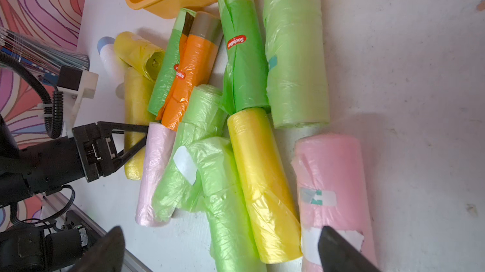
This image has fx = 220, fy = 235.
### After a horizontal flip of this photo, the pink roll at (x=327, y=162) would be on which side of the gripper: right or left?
Left

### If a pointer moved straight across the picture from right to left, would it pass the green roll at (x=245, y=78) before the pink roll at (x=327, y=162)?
No

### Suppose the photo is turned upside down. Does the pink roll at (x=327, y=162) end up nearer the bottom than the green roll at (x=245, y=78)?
No

